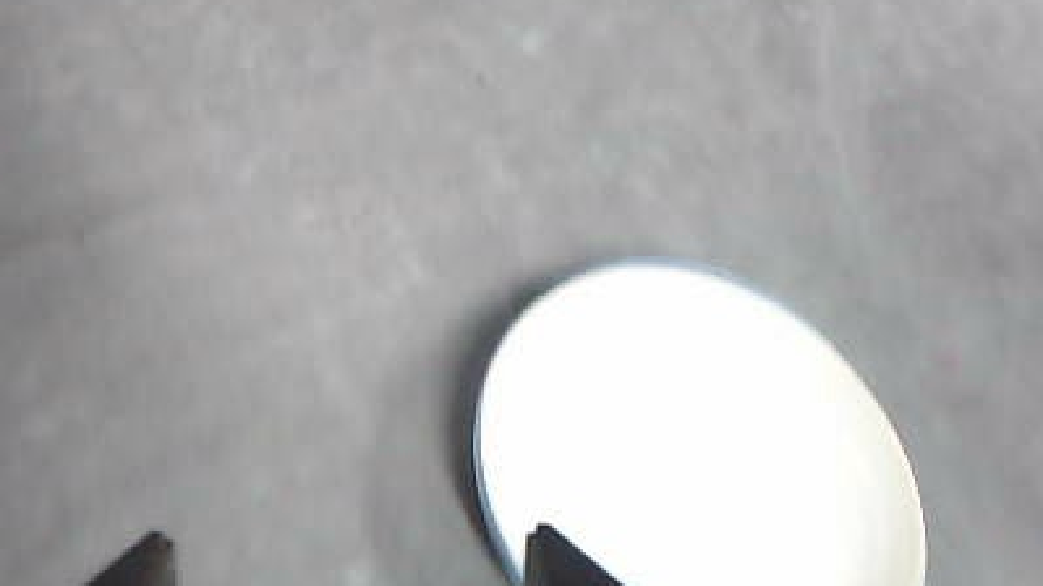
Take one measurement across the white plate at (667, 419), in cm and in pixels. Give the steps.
Physical size ≈ 20.6 cm
Edge pixels: (490, 364), (925, 576)
Size in pixels = √((925 − 490)² + (576 − 364)²) = 484 px
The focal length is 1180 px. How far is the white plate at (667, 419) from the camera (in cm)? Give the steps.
Depth = focal length × physical size / size in pixels = 1180 × 20.6 / 484 = 50.2 cm
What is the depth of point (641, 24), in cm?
66.3
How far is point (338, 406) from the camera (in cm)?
52.7
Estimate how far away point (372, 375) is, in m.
0.538
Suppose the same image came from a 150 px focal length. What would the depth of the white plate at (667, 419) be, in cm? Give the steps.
Depth = focal length × physical size / size in pixels = 150 × 20.6 / 484 = 6.4 cm
